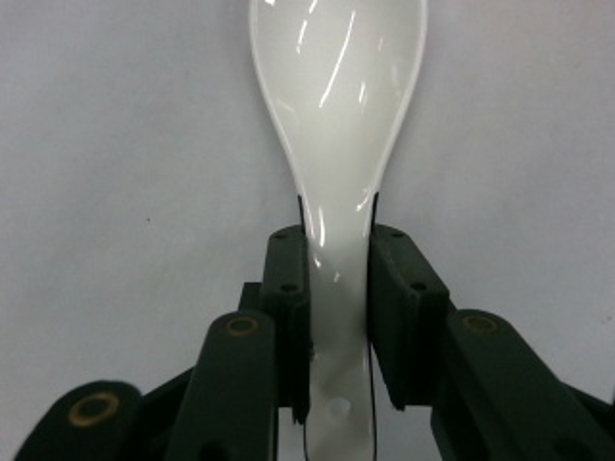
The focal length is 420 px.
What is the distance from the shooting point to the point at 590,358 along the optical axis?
119 mm

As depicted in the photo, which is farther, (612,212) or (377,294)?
(612,212)

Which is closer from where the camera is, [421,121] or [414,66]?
[414,66]

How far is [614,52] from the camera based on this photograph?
0.117m

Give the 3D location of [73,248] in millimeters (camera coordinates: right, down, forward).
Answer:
(-64, 5, 113)

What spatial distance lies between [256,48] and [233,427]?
3.12 inches

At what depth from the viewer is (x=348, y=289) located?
0.089m

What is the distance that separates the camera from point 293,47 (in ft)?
0.295

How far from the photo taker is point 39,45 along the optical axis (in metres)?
0.111

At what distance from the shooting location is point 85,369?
4.48 inches

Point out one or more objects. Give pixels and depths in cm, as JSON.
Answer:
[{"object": "white spoon", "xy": [337, 106], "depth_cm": 9.0}]

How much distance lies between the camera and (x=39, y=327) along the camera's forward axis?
4.44 inches

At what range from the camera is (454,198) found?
11.6 centimetres

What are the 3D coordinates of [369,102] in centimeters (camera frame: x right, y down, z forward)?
(1.3, -2.8, 9.0)

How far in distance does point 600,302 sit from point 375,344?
0.078 m

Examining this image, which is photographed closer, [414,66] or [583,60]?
[414,66]

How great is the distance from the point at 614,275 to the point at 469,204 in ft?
0.153

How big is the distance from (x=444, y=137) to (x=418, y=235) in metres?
0.028
